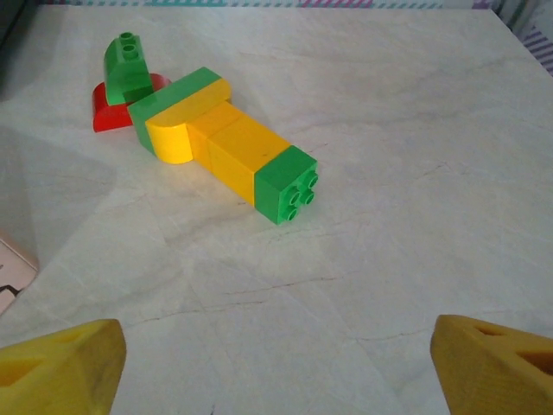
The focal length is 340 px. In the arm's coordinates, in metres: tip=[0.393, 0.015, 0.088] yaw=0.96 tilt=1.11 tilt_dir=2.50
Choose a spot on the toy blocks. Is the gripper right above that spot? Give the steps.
Toy blocks: pixel (216, 147)
Going straight down, the gripper lands at: (269, 386)
Gap right in the picture ≈ -0.032 m
Gap up in the picture ≈ 0.118 m
Picture right, in the arm's axes = (cos(yaw), sin(yaw)) = (cos(0.96), sin(0.96)) = (0.574, 0.819)
Picture up, in the arm's axes = (-sin(yaw), cos(yaw)) = (-0.819, 0.574)
Move = gap right × picture right + gap up × picture up = -0.032 × (0.574, 0.819) + 0.118 × (-0.819, 0.574) = (-0.115, 0.042) m
Target = tip + move = (0.393, 0.015) + (-0.115, 0.042) = (0.278, 0.057) m
Distance to move = √((-0.115)² + 0.042²) = 0.122 m
Lined up (within 0.02 m)? 0.122 ≥ 0.02, so no
